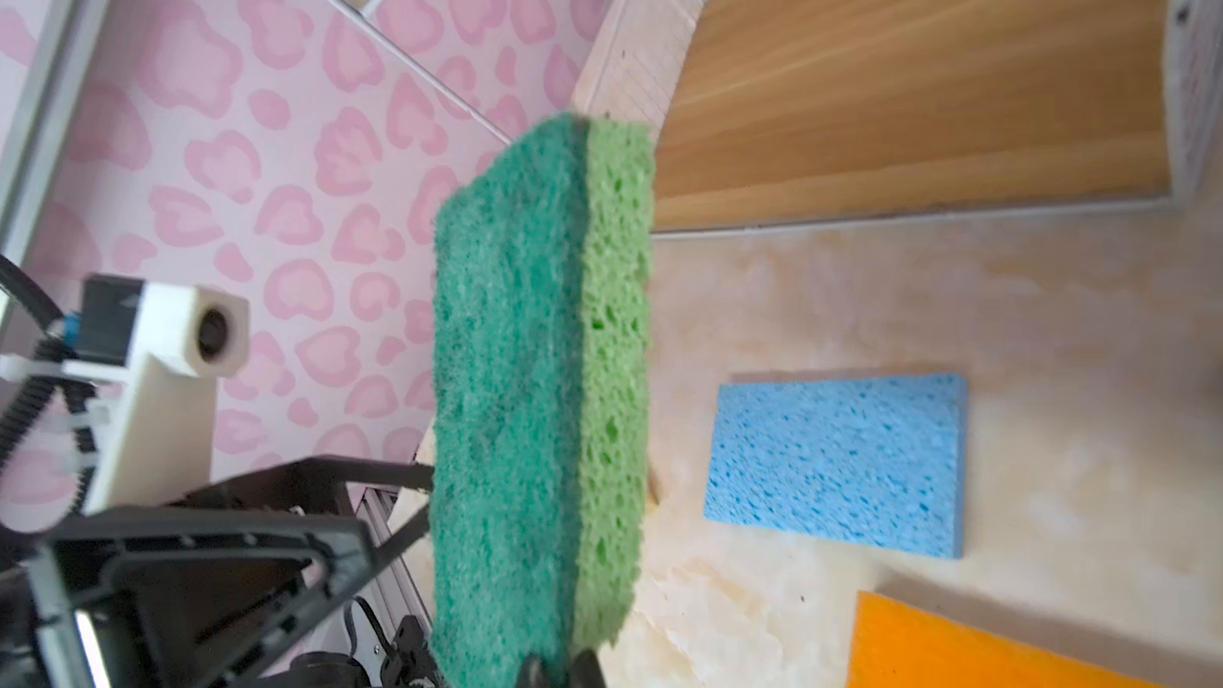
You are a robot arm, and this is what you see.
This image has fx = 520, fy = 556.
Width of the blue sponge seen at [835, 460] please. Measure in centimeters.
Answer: Approximately 7 cm.
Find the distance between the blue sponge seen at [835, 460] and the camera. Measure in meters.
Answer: Looks like 0.25 m.
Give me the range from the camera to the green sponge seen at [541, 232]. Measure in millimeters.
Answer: 88 mm.
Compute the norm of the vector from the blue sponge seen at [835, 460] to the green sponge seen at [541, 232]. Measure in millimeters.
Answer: That's roughly 224 mm.
